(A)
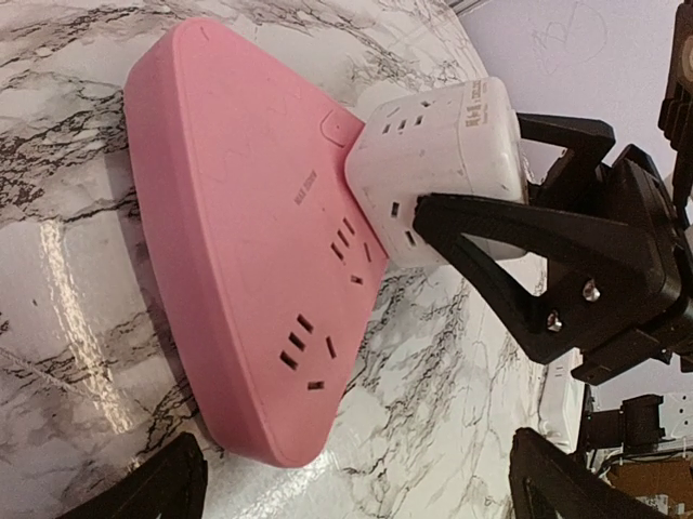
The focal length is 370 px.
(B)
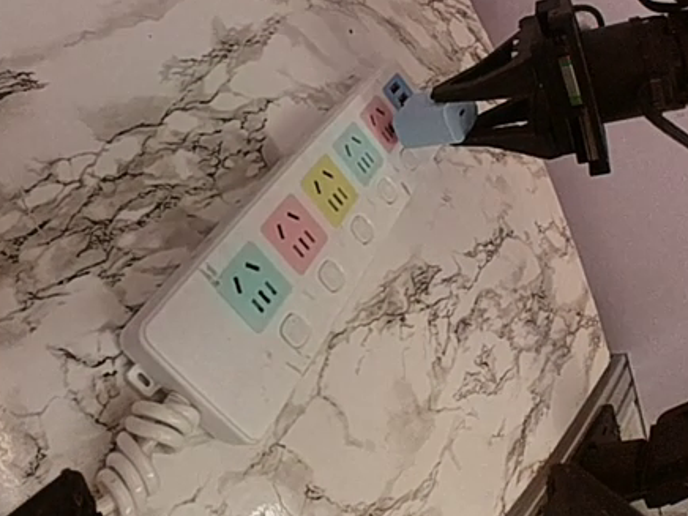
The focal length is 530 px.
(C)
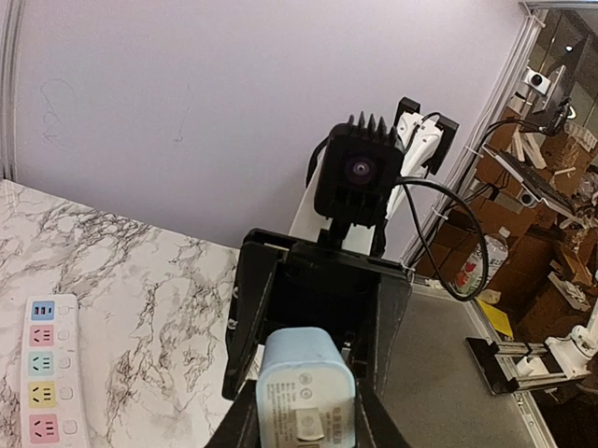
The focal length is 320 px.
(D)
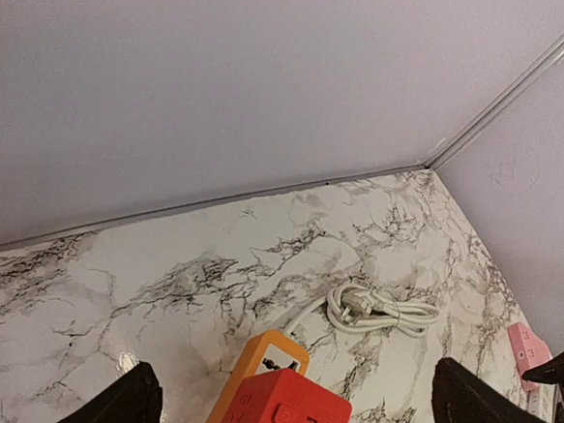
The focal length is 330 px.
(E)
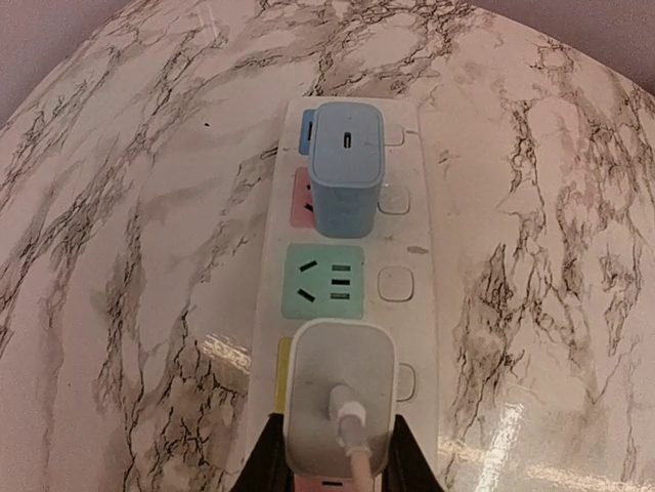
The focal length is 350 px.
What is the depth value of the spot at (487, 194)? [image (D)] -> 74 cm
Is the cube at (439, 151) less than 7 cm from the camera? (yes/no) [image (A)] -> No
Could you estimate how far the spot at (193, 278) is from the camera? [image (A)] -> 8 cm
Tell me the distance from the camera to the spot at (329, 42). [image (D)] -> 24 cm
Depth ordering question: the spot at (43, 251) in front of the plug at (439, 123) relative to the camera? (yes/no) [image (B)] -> Yes
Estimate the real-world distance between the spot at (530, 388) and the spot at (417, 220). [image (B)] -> 20 cm
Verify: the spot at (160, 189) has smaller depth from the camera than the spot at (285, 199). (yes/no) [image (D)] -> Yes
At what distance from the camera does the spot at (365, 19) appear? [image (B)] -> 44 cm
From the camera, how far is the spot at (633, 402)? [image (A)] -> 40 cm
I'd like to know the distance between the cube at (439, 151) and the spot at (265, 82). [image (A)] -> 6 cm
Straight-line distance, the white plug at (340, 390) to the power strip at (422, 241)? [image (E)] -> 9 cm
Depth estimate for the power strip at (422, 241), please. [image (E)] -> 15 cm
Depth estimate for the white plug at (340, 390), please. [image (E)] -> 8 cm
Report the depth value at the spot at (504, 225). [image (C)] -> 74 cm
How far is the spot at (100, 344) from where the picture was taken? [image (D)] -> 21 cm
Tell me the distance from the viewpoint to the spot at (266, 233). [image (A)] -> 10 cm
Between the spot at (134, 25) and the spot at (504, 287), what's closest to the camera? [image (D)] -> The spot at (134, 25)
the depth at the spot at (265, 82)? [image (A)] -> 10 cm
